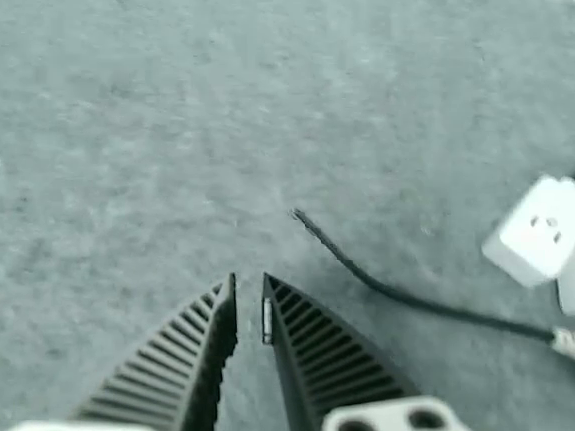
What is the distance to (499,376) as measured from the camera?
0.195m

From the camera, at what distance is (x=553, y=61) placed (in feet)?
0.966

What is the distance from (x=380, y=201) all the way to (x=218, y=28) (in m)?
0.143

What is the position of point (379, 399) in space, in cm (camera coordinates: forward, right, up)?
(8.2, 1.7, -3.3)

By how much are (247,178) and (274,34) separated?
10.4 centimetres

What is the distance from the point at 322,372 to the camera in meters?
0.091

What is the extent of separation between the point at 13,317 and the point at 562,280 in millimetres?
241

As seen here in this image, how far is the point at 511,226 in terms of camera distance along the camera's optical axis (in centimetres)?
21.1

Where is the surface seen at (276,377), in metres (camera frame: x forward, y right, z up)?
(0.184, -0.004, -0.066)

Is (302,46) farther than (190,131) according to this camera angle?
Yes

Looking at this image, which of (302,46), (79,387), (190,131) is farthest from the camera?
(302,46)

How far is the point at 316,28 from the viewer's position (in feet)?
0.918

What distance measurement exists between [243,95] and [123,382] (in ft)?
0.624

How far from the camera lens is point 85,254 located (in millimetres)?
198

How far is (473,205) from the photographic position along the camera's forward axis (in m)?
0.234

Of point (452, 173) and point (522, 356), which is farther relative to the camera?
point (452, 173)

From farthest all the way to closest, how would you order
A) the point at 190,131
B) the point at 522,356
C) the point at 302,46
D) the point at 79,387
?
the point at 302,46, the point at 190,131, the point at 522,356, the point at 79,387

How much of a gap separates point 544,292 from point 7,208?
0.825 ft

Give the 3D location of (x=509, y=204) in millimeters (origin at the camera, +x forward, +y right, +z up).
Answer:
(237, 116, 6)

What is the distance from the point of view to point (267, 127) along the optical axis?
0.242 meters

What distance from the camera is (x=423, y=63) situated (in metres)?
0.278

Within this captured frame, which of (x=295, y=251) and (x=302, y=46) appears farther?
(x=302, y=46)
